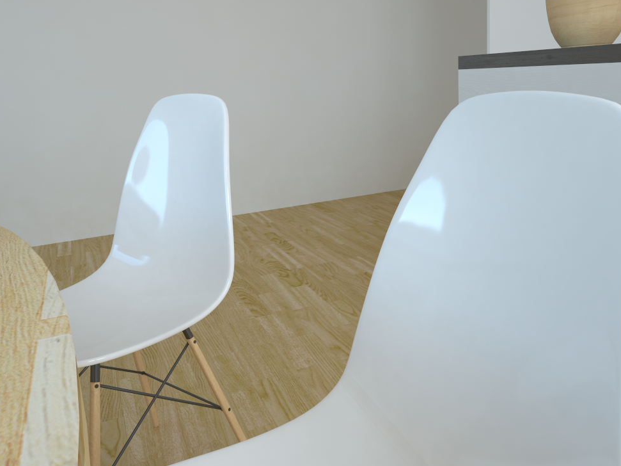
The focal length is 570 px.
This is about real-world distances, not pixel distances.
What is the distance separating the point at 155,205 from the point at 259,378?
72cm

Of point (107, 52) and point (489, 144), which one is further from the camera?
point (107, 52)

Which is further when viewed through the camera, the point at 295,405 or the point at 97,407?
the point at 295,405

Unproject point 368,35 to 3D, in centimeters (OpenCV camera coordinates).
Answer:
(41, -141, 395)

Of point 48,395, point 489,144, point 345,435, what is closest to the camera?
point 48,395

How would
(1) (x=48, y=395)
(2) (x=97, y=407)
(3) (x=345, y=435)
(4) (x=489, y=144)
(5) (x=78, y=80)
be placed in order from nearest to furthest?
(1) (x=48, y=395) → (4) (x=489, y=144) → (3) (x=345, y=435) → (2) (x=97, y=407) → (5) (x=78, y=80)

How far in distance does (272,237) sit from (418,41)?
1.95 metres

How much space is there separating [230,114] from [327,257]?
1361 millimetres

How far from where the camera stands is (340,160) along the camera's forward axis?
410cm

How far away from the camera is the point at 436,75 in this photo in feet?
13.9

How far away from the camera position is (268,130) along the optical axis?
3841mm

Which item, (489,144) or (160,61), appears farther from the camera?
(160,61)

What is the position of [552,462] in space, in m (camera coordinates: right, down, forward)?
(0.20, 0.19, 0.49)

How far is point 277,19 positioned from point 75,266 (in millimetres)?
2007

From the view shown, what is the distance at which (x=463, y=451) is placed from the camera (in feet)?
2.00

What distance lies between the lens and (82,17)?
3250 mm

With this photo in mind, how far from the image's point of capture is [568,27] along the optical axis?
55.5 inches

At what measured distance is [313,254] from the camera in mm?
2971

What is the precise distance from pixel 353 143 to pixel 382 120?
29 centimetres

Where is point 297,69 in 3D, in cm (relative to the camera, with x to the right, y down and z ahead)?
(-9, -112, 381)

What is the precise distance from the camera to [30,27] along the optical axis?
3163 millimetres

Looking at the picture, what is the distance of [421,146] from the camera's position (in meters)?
4.34

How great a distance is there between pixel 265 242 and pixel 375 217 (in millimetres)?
792
